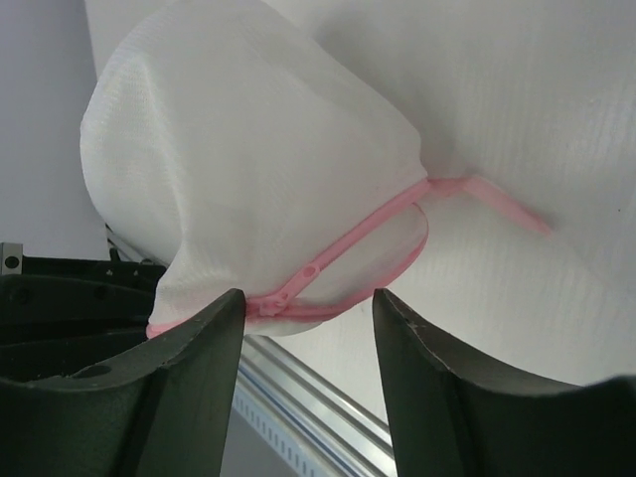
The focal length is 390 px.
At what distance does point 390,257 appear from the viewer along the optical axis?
178 mm

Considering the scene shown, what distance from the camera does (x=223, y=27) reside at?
157 millimetres

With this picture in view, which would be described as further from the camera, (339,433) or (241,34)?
(339,433)

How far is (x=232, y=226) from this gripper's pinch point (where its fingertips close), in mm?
42

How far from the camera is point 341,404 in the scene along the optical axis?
31.5 cm

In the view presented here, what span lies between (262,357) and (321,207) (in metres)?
0.274

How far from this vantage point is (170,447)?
0.074 metres

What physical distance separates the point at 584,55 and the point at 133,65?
17.6 centimetres

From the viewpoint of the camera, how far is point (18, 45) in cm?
57.9

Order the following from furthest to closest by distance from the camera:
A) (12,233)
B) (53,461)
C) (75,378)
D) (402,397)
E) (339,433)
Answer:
(12,233) → (339,433) → (402,397) → (75,378) → (53,461)

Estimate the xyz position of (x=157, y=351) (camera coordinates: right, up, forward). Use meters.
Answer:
(-0.036, -0.024, 0.086)

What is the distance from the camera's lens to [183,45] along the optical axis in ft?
0.505

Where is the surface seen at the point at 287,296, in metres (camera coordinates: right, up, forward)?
(-0.012, -0.022, 0.158)

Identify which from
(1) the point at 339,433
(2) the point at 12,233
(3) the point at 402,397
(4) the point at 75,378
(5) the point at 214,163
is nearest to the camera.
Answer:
(4) the point at 75,378

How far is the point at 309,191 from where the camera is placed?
0.160 metres

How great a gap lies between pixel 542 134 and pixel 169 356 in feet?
0.552

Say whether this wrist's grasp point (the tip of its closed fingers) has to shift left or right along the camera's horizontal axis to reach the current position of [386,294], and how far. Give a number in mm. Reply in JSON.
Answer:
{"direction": "right", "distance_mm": 28}

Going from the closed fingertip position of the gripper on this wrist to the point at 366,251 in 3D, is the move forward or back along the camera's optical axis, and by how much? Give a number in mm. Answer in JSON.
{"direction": "forward", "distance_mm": 22}

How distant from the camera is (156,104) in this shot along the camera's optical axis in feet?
0.500

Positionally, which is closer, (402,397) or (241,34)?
(402,397)

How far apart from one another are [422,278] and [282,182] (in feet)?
0.372

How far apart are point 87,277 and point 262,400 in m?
0.254

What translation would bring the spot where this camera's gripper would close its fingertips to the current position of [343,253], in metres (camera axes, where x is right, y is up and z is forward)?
(0.015, 0.015, 0.018)

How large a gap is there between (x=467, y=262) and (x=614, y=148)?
0.082 m

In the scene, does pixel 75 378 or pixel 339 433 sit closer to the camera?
pixel 75 378

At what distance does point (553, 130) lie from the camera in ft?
0.534

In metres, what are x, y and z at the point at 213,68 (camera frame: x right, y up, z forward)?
(-0.042, 0.069, 0.155)
